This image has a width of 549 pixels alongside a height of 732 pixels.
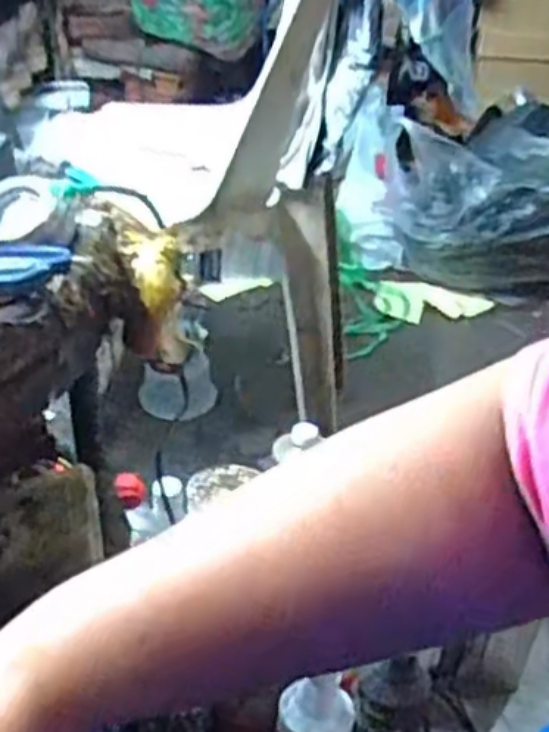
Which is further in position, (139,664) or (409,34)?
(409,34)

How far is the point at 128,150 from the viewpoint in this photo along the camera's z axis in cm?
126.7

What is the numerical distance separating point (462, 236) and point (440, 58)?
0.726m

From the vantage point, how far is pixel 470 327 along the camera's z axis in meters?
1.639

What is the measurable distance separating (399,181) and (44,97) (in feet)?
2.232

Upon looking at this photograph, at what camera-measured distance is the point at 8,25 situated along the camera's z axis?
159.4cm

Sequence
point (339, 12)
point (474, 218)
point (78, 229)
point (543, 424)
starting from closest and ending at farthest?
point (543, 424) → point (78, 229) → point (339, 12) → point (474, 218)

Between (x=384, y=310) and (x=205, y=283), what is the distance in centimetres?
32.9

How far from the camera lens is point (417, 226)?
1.689 meters

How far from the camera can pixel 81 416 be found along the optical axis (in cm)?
77.5

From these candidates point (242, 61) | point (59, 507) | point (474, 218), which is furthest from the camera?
point (242, 61)

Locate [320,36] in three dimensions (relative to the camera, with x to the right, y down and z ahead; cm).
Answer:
(4.5, -33.5, 97.8)

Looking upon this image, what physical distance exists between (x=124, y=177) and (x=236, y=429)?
1.277ft

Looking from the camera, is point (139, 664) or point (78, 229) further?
point (78, 229)

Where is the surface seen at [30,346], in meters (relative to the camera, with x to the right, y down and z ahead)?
(-0.139, -0.010, 0.510)

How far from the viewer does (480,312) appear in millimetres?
1664

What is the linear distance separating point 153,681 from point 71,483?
0.415m

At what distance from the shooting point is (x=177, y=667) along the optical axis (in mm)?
311

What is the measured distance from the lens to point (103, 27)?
5.957 ft

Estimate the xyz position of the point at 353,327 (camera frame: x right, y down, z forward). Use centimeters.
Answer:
(13.6, -6.2, 161.2)

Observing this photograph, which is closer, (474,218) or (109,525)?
(109,525)

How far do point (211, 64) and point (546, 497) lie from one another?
68.56 inches

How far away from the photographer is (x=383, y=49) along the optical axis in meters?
0.990
